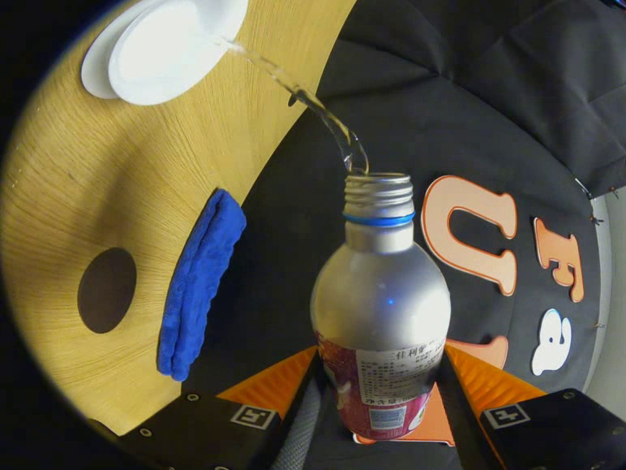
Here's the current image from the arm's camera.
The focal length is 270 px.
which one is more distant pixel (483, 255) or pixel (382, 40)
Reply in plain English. Pixel (382, 40), by depth.
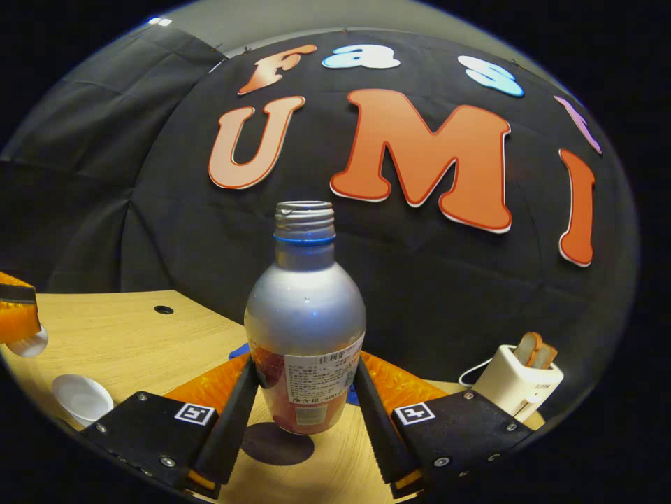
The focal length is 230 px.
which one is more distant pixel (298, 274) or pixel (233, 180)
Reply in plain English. Pixel (233, 180), by depth.
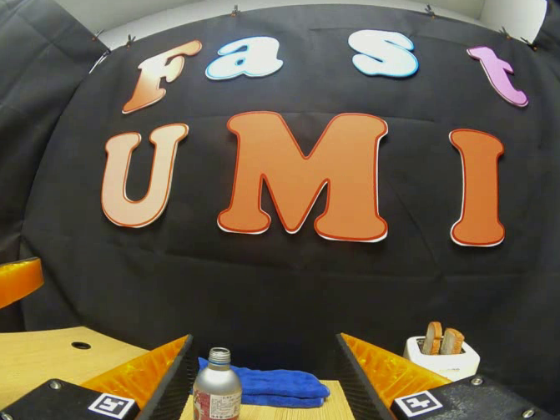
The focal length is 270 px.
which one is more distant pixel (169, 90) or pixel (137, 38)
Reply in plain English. Pixel (137, 38), by depth.
